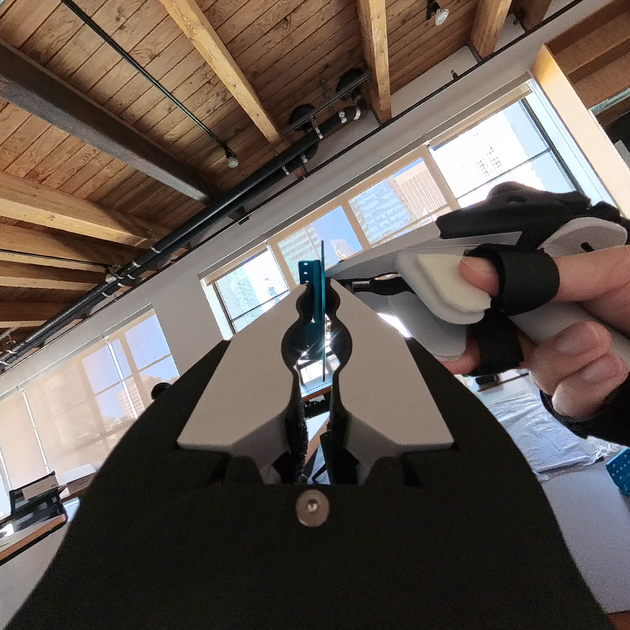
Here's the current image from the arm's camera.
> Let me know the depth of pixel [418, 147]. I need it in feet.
11.6 ft.
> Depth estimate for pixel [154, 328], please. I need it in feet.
15.8 ft.
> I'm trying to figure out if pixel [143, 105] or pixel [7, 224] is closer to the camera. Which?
Pixel [143, 105].
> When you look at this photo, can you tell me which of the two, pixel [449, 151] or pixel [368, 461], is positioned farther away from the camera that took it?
Pixel [449, 151].
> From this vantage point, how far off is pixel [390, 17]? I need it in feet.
8.4 ft.
